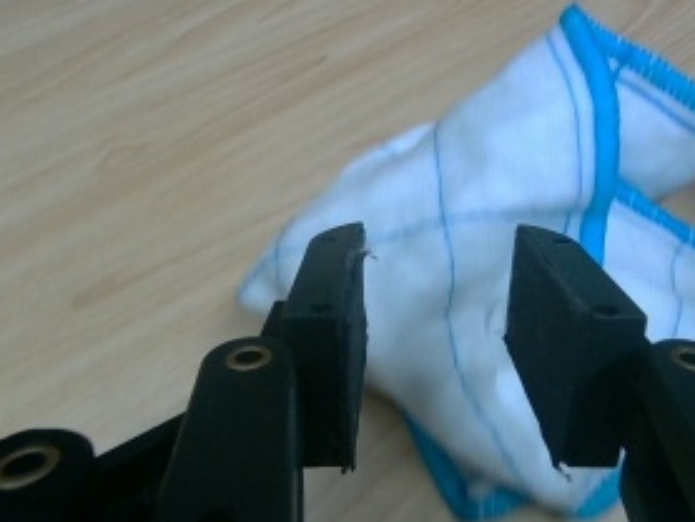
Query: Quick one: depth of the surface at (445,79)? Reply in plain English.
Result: The camera is separated from the surface at (445,79) by 9.5 inches.
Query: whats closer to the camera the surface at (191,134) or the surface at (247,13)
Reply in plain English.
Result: Checking the surface at (191,134) against the surface at (247,13), the one with less depth is the surface at (191,134).
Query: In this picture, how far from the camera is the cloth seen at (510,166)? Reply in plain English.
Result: The distance from the camera to the cloth seen at (510,166) is 6.4 inches.
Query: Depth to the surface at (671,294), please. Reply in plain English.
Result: The surface at (671,294) is at a depth of 6.1 inches.
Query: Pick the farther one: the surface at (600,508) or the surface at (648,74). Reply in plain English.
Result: Ranking the surface at (600,508) and the surface at (648,74) by depth, the farther comes out as the surface at (648,74).
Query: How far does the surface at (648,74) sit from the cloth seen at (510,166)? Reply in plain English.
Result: Going straight from the cloth seen at (510,166) to the surface at (648,74) covers 2.1 inches.
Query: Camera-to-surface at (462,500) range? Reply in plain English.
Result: The picture puts the surface at (462,500) at a depth of 5.6 inches.
